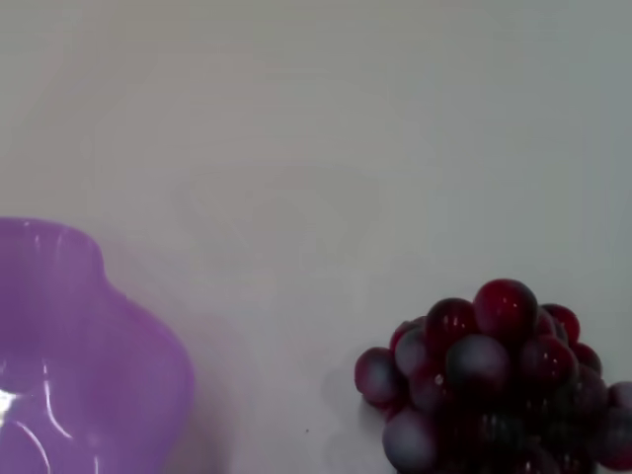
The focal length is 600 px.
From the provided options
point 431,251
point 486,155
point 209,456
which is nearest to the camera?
point 209,456

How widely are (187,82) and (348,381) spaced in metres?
0.221

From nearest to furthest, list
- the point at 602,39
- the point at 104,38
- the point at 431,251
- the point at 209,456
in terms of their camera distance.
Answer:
1. the point at 209,456
2. the point at 431,251
3. the point at 602,39
4. the point at 104,38

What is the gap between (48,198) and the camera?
318 millimetres

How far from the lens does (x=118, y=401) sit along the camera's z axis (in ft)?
0.711

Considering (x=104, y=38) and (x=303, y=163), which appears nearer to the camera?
(x=303, y=163)

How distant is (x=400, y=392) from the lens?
0.209 m

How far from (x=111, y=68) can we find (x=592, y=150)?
290mm

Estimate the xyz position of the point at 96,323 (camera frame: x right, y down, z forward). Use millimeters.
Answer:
(-83, 31, 221)

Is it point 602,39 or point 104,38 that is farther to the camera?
point 104,38

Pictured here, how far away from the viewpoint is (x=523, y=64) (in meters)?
0.352

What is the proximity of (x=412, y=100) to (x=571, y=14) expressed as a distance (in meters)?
0.124

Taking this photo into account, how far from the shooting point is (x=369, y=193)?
0.302 metres

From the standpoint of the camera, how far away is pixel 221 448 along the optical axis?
8.95 inches

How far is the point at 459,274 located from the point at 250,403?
107mm

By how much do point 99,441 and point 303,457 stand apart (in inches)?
3.03

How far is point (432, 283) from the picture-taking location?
0.869 feet

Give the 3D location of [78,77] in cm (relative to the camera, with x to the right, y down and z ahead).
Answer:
(-15.4, -10.2, 38.1)

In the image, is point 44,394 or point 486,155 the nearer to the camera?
point 44,394

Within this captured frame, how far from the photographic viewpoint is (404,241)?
0.922ft

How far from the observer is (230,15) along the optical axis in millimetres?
409

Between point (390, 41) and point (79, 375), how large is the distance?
0.265m

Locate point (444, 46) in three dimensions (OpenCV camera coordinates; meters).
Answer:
(0.075, -0.117, 0.369)
